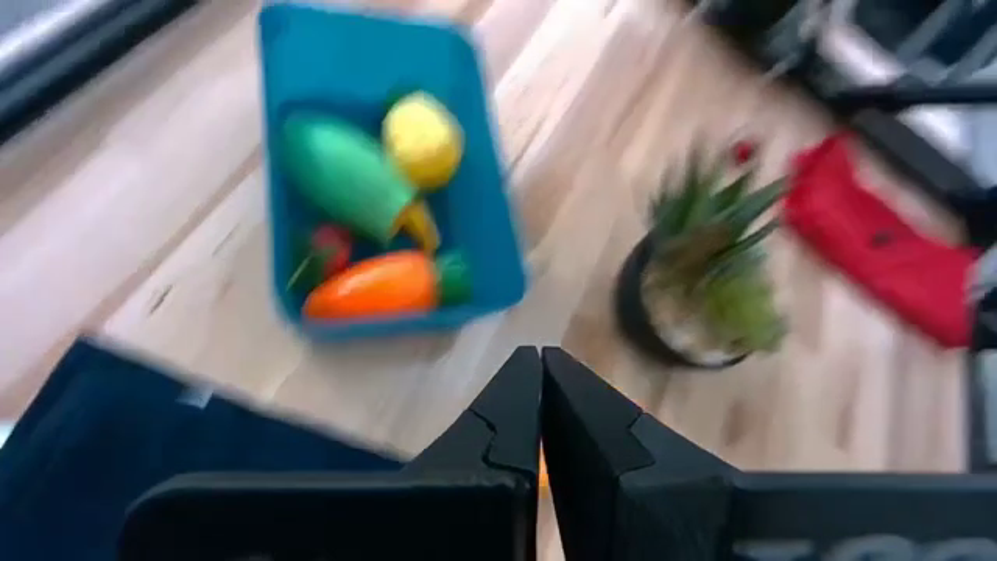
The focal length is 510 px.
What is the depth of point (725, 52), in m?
0.536
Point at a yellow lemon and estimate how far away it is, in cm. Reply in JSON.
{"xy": [421, 130], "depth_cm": 30.1}
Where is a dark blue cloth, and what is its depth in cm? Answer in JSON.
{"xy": [109, 435], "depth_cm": 22.7}
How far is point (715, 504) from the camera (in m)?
0.038
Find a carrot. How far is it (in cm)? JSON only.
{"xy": [396, 282], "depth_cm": 27.2}
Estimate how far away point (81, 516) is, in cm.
21.6
